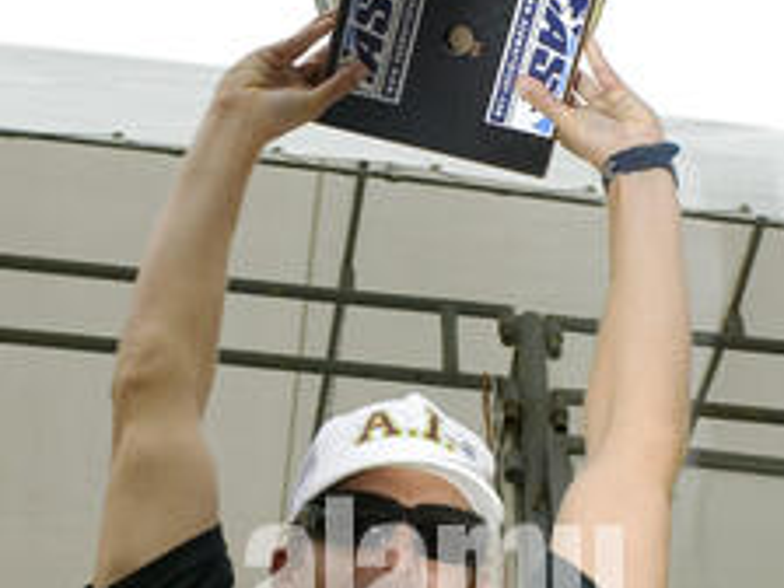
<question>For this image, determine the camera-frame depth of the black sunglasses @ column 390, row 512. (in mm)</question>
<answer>~2113 mm.</answer>
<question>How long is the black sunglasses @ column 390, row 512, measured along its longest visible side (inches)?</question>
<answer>~6.1 in.</answer>
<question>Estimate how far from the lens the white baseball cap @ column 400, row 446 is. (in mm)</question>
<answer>~2161 mm.</answer>
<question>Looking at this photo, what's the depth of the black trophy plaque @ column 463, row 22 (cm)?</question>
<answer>~223.7 cm.</answer>
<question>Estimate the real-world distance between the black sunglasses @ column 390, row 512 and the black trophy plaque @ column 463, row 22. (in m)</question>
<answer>~0.463 m.</answer>
